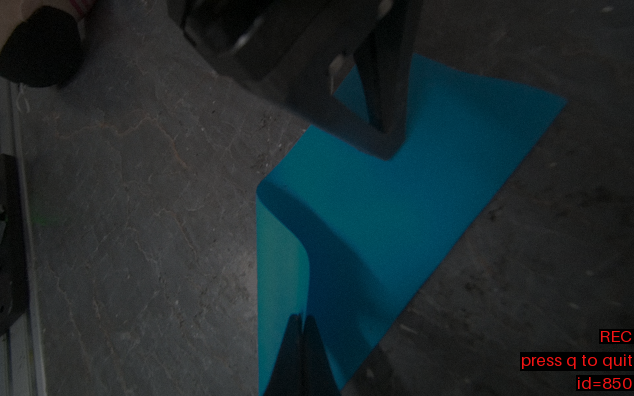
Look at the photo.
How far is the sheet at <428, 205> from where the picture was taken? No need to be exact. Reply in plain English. It's roughly 11 cm from the lens.
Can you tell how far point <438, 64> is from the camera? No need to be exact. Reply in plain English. It's about 12 cm away.
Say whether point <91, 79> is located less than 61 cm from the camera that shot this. Yep.
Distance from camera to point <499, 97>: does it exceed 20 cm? Nope.
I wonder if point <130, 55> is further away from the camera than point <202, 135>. Yep.
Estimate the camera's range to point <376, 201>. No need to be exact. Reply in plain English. Somewhere near 11 cm.
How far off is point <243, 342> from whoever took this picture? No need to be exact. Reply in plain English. Approximately 13 cm.
